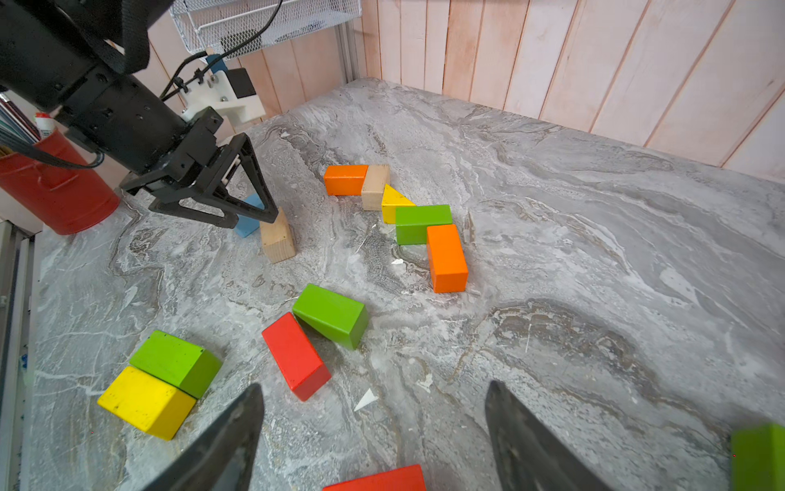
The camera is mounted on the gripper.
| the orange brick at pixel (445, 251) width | 1.3 in. |
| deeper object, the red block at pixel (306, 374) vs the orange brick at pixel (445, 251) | The orange brick. |
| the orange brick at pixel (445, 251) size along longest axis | 2.5 in. |
